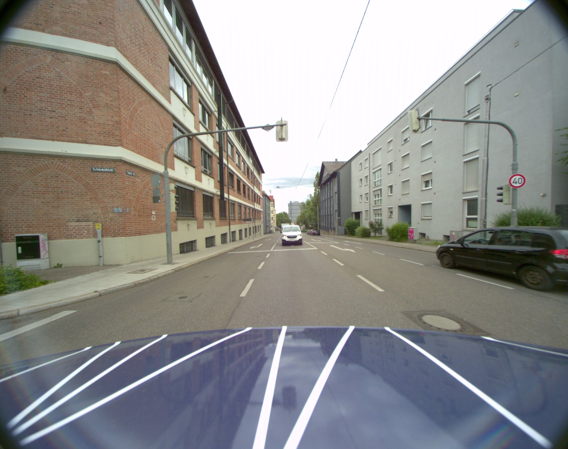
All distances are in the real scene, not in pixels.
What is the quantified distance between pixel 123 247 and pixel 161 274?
2263 mm

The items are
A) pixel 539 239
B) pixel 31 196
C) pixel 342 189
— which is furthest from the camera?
pixel 342 189

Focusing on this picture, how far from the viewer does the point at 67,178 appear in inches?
282

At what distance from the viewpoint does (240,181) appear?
1164 inches

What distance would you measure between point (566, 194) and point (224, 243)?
23.4 meters

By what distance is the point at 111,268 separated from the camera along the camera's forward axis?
303 inches

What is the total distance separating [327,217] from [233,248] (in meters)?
38.4

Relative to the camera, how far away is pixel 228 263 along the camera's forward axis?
32.4ft

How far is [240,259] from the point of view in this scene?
11.0 metres

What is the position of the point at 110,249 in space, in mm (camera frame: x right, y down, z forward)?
(-6713, 860, 7682)

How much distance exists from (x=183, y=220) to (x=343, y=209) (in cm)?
3258

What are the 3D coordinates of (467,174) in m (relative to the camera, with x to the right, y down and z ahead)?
(13.21, -3.76, 14.41)

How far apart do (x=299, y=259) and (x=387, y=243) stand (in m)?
12.1

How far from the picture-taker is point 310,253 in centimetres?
1200

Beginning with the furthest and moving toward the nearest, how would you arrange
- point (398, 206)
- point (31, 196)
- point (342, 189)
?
point (342, 189)
point (398, 206)
point (31, 196)

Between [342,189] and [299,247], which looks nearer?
[299,247]

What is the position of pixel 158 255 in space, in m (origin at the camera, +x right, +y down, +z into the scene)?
(-6.31, 1.40, 9.90)

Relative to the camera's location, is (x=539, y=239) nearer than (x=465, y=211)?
Yes

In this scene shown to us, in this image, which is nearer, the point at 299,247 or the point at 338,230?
the point at 299,247

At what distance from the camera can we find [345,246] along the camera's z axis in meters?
16.8

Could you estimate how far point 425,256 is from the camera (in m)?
11.0

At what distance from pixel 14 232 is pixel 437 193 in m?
24.7

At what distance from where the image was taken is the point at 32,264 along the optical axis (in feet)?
21.8
